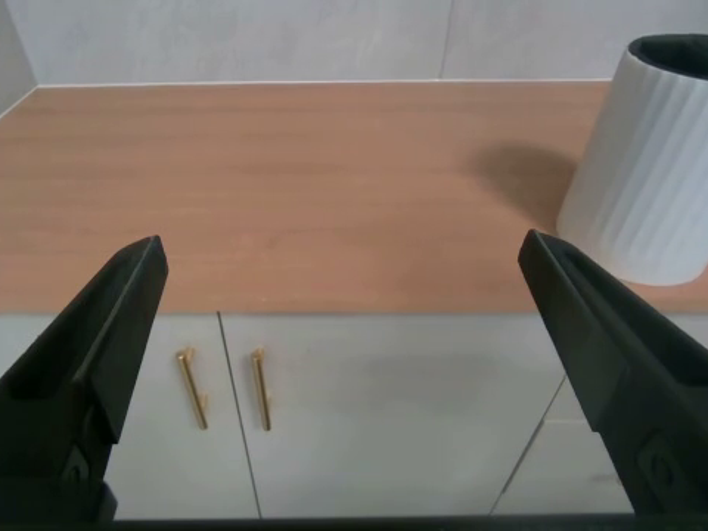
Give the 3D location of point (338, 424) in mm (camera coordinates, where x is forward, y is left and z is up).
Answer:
(643, 23, -212)

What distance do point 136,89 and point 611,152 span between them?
2.682ft

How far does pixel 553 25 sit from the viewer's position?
0.897 metres

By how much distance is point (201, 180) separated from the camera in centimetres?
63.3

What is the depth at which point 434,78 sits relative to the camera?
0.951 metres

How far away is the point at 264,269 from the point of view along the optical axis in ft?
1.633

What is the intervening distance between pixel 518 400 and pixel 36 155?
758 mm

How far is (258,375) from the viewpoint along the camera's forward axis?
0.527 meters

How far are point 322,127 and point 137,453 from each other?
58.0 cm

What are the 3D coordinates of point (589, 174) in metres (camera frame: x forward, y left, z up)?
(0.497, -0.229, 0.089)

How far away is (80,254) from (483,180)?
510 mm

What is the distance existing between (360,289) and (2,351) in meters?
0.404

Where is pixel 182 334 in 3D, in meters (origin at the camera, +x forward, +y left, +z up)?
(0.492, 0.183, -0.072)

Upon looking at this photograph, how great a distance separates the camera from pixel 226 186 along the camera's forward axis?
626mm

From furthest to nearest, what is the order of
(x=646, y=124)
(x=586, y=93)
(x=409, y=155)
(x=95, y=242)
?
(x=586, y=93)
(x=409, y=155)
(x=95, y=242)
(x=646, y=124)

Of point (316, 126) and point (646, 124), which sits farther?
point (316, 126)

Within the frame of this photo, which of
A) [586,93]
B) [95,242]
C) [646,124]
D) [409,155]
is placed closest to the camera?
[646,124]

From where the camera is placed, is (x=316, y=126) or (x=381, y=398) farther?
(x=316, y=126)

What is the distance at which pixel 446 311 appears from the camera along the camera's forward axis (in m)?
0.479

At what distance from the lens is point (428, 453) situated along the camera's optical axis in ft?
2.350

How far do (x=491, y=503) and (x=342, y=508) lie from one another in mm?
261

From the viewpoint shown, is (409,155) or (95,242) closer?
(95,242)

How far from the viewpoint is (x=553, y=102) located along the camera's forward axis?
891 millimetres
